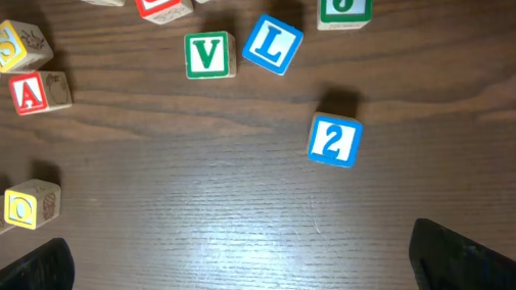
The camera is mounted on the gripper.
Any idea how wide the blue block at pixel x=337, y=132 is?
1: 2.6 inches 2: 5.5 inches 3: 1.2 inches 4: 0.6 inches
3
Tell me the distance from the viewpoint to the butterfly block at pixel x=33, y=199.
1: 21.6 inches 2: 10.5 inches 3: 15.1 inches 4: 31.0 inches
2
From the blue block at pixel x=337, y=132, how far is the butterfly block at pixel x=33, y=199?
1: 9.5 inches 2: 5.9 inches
1
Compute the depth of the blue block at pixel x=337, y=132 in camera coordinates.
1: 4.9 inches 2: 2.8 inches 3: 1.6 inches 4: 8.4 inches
4
